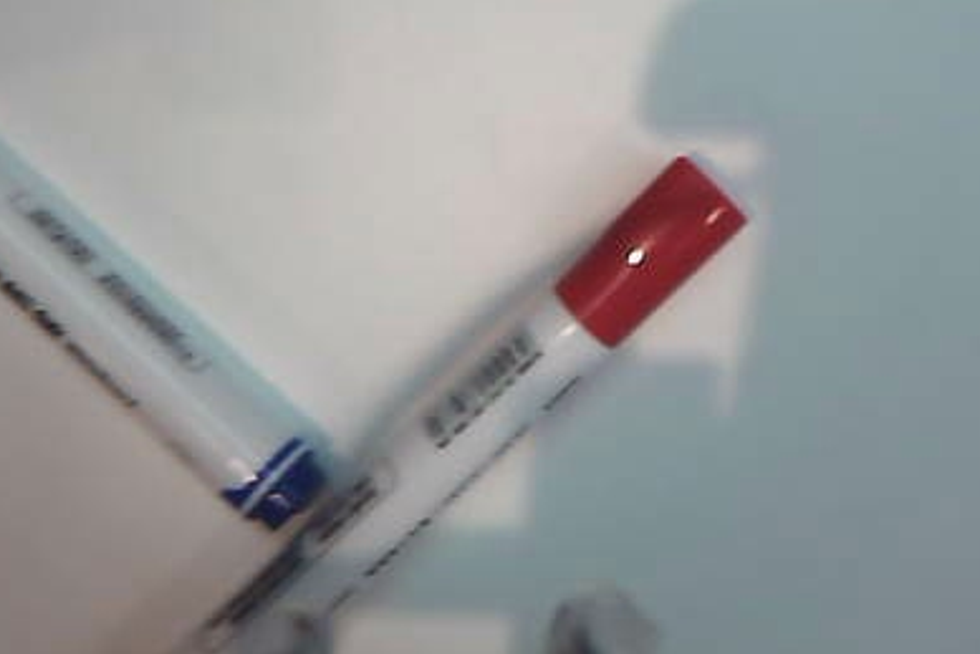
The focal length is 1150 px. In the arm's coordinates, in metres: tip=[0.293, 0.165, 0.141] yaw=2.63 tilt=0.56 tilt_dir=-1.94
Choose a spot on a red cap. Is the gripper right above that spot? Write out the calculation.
Red cap: at (683, 218)
Where the gripper would land: (555, 400)
Gap right in the image ≈ 0.020 m
Gap up in the image ≈ 0.030 m
Image right, in the arm's axes = (cos(yaw), sin(yaw)) = (cos(2.63), sin(2.63)) = (-0.872, 0.490)
Image up, in the arm's axes = (-sin(yaw), cos(yaw)) = (-0.490, -0.872)
Move = gap right * image right + gap up * image up = 0.020 * (-0.872, 0.490) + 0.030 * (-0.490, -0.872) = (-0.032, -0.016) m
New position = tip + move = (0.293, 0.165) + (-0.032, -0.016) = (0.261, 0.149) m
Distance to move = sqrt((-0.032)^2 + (-0.016)^2) = 0.036 m
Lined up (within 0.02 m)? 0.036 >= 0.02, so no
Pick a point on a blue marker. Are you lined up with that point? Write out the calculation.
Blue marker: at (122, 327)
Where the gripper would land: (555, 400)
Gap right in the image ≈ -0.074 m
Gap up in the image ≈ 0.010 m
Image right, in the arm's axes = (cos(yaw), sin(yaw)) = (cos(2.63), sin(2.63)) = (-0.872, 0.490)
Image up, in the arm's axes = (-sin(yaw), cos(yaw)) = (-0.490, -0.872)
Move = gap right * image right + gap up * image up = -0.074 * (-0.872, 0.490) + 0.010 * (-0.490, -0.872) = (0.060, -0.045) m
New position = tip + move = (0.293, 0.165) + (0.060, -0.045) = (0.353, 0.120) m
Distance to move = sqrt(0.060^2 + (-0.045)^2) = 0.075 m
Lined up (within 0.02 m)? 0.075 >= 0.02, so no
